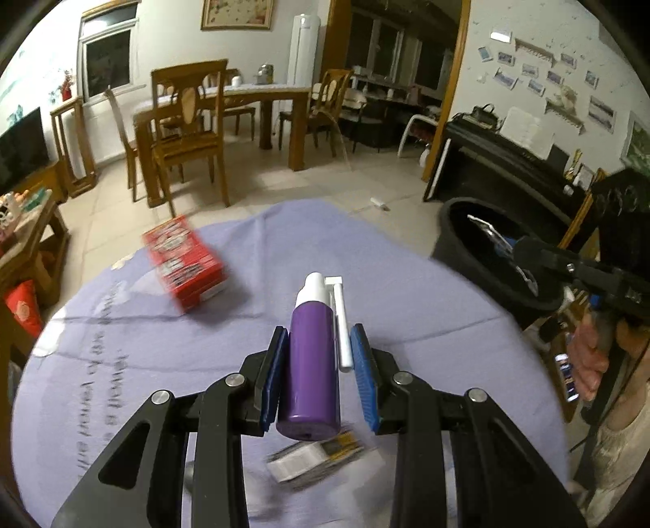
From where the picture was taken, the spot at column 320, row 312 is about 0.115m away.
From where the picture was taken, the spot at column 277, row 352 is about 0.093m away.
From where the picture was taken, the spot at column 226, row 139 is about 2.707m away.
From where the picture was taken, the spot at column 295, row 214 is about 0.306m away.
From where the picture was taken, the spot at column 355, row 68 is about 3.070m away.
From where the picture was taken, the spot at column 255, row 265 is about 0.236m away.
